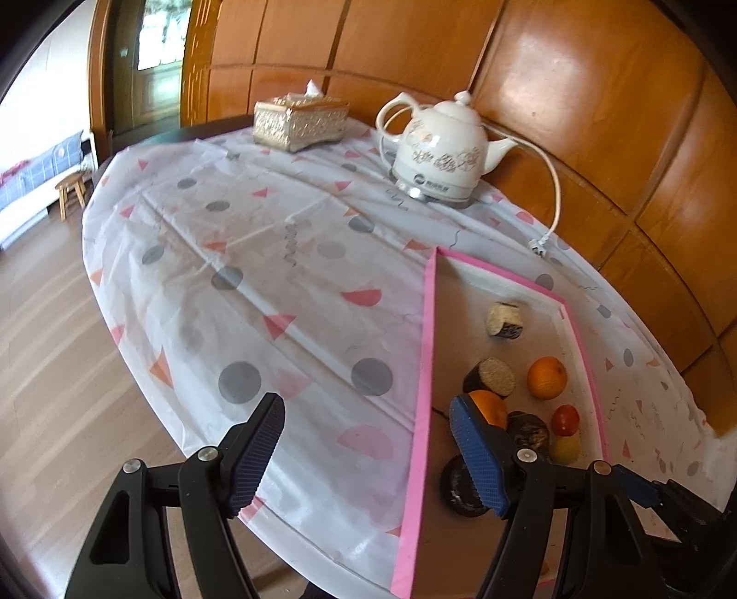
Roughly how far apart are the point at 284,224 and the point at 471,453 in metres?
0.288

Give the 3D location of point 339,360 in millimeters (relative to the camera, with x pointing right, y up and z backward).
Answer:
(-19, -28, -202)

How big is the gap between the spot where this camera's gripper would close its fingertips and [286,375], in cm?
7.6

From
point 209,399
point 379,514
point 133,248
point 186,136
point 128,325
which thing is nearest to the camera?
point 379,514

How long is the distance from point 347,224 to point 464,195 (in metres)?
0.232

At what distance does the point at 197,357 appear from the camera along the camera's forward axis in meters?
0.177

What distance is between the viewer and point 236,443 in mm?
76

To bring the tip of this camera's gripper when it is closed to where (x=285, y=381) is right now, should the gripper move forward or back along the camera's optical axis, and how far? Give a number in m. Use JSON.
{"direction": "forward", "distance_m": 0.051}

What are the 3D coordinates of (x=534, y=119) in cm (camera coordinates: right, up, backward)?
(30.3, 36.4, -34.4)

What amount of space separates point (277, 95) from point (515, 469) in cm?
98.3

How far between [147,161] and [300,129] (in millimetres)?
294

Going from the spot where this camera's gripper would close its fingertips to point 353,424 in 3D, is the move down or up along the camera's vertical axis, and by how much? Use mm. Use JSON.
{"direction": "down", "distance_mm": 32}

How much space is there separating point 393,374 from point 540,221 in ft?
1.516

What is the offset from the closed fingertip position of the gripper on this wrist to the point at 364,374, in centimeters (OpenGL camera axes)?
(-0.1, -0.3, -6.9)

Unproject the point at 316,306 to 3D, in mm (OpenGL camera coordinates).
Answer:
(-41, 12, -229)

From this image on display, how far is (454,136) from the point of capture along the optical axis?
1.104 feet

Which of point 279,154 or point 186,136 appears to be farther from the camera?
point 186,136

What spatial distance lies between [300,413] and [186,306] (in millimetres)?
129

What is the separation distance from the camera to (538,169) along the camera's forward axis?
1.303 ft

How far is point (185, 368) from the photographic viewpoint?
174 mm

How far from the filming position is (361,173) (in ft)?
1.407

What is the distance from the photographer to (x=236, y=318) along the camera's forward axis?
0.662ft

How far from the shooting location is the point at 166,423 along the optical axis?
0.541 feet

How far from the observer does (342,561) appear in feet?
0.408

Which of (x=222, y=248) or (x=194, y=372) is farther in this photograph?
(x=222, y=248)

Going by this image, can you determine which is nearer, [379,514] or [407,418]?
[379,514]

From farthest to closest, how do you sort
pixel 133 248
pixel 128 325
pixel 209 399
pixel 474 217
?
pixel 474 217 > pixel 133 248 > pixel 128 325 > pixel 209 399
